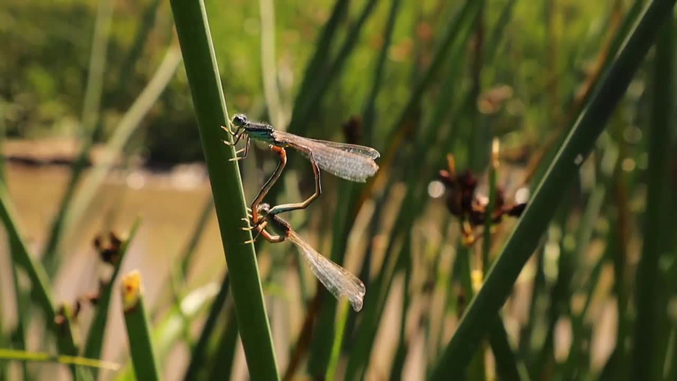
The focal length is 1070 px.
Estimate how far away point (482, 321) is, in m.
0.13
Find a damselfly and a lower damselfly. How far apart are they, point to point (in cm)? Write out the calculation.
Damselfly: pixel (309, 149), depth: about 17.8 cm
Lower damselfly: pixel (311, 256), depth: about 17.5 cm
Difference in the image plane: about 1.8 cm
Depth difference = 17.8 - 17.5 = 0.3 cm
Straight-line distance = sqrt(difference in the image plane^2 + depth difference^2) = sqrt(1.8^2 + 0.3^2) = 1.8 cm
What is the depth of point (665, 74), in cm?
15.1
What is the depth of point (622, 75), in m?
0.13
